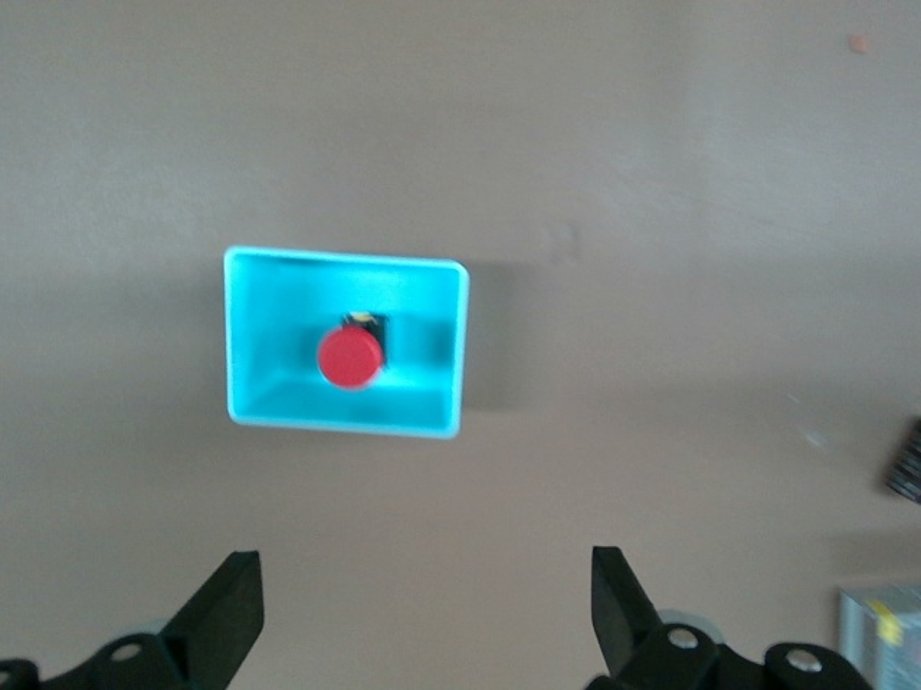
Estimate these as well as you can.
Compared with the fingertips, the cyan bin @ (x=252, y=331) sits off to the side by 128 mm to the left.
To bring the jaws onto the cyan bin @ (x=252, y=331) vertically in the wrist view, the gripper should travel 58 mm up.
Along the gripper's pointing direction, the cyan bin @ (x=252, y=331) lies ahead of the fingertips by 203 mm.
